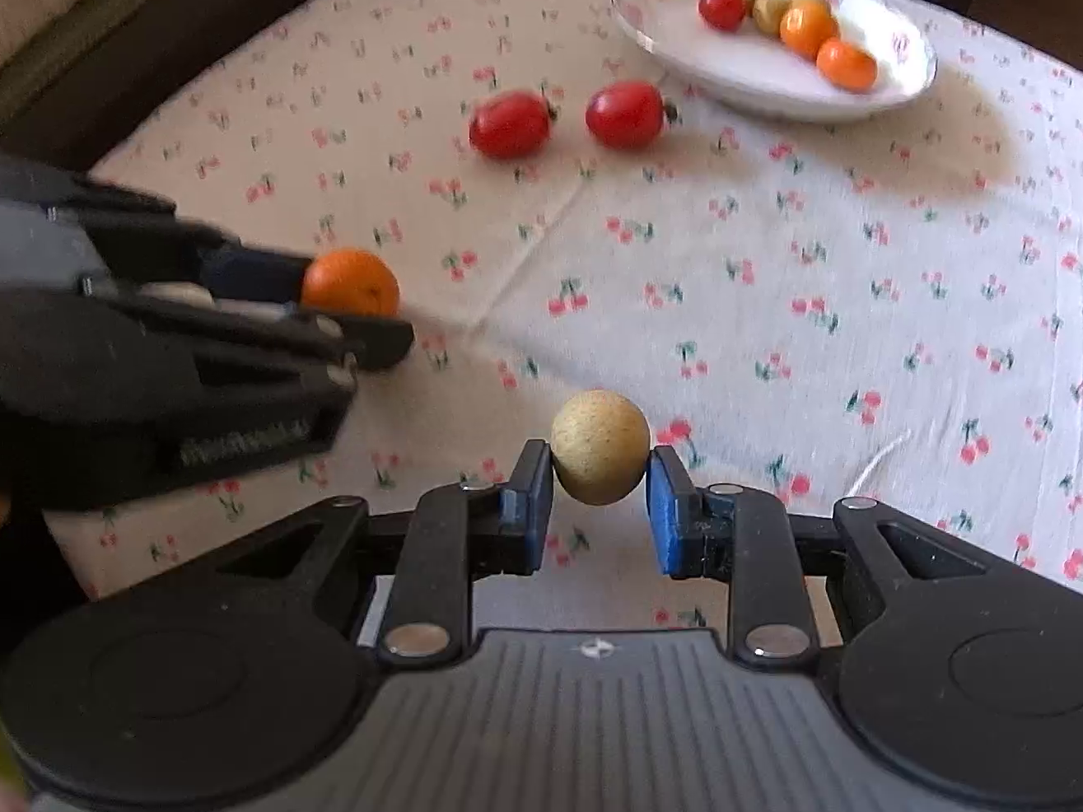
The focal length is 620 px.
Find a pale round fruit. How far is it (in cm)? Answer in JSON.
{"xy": [599, 447], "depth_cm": 13.5}
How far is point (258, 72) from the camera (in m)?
0.311
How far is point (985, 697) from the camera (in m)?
0.041
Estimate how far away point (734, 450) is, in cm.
19.2
